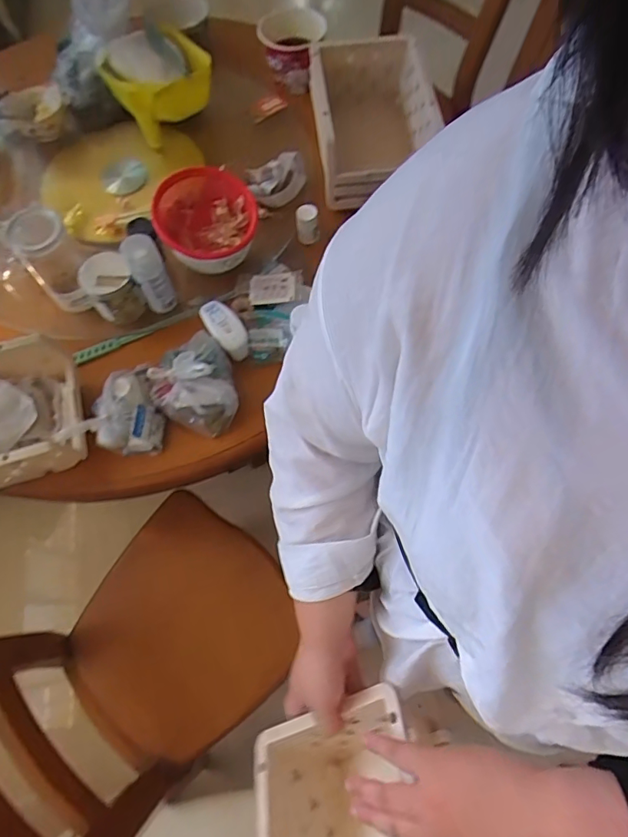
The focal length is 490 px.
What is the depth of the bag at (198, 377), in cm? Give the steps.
Endpoints: (171, 351), (226, 430)
Actual size ≈ 15.0 cm
Apparent size = sqrt((226 - 171)^2 + (430 - 351)^2) = 96 px
Depth = focal length * actual size / apparent size = 490 * 15.0 / 96 = 76.6 cm
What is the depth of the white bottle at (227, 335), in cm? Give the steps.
Endpoints: (203, 305), (248, 355)
Actual size ≈ 11.1 cm
Apparent size = sqrt((248 - 203)^2 + (355 - 305)^2) = 67 px
Depth = focal length * actual size / apparent size = 490 * 11.1 / 67 = 81.2 cm
